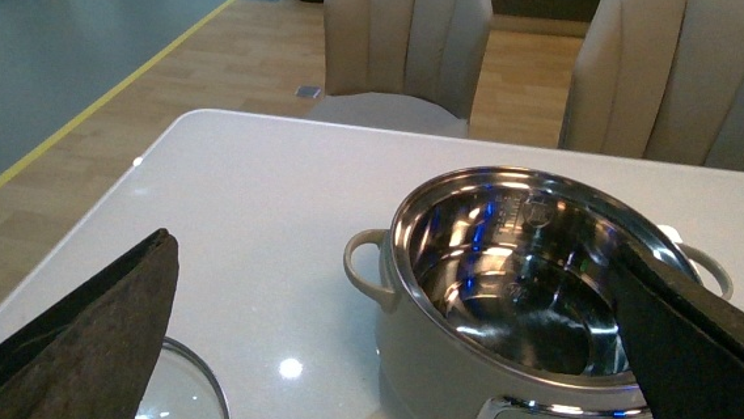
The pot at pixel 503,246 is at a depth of 51.4 centimetres.
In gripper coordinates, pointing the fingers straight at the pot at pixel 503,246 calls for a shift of 14.9 centimetres right and 27.5 centimetres down.
